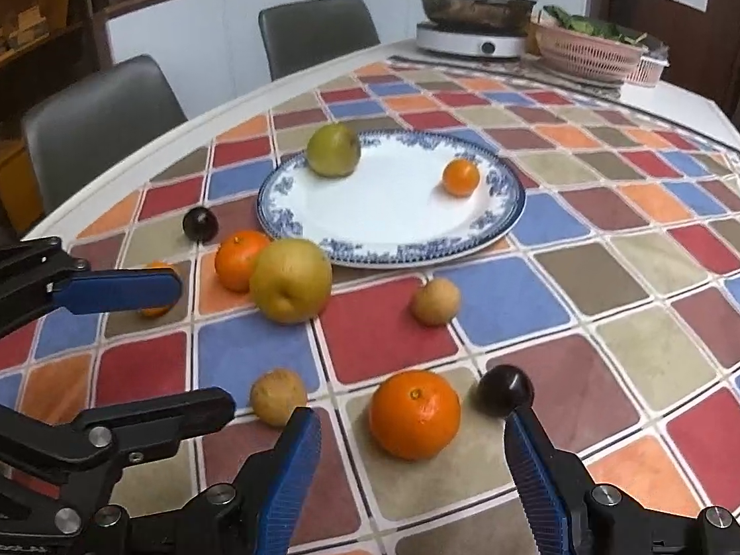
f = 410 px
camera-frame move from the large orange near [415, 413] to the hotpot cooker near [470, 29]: 117 mm to the right, 611 mm up and 533 mm forward
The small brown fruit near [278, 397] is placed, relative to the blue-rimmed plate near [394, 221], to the left in this shot.
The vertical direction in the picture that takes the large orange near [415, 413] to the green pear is up.
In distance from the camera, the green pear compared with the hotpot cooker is closer.
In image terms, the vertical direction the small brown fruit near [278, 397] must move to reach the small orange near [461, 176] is up.
